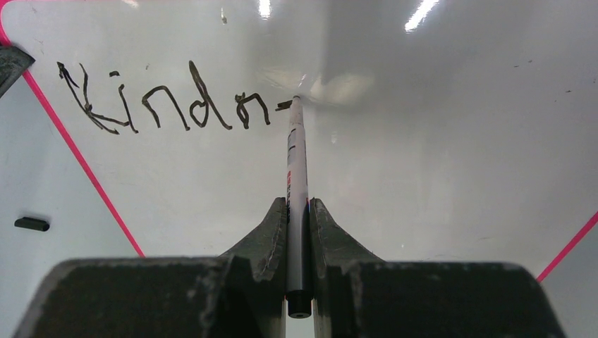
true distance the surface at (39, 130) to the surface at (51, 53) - 314 millimeters.
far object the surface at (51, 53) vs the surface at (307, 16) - The surface at (51, 53).
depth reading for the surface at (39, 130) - 420 millimeters.
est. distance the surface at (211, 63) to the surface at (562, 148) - 231 millimeters.
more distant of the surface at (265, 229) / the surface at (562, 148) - The surface at (562, 148).
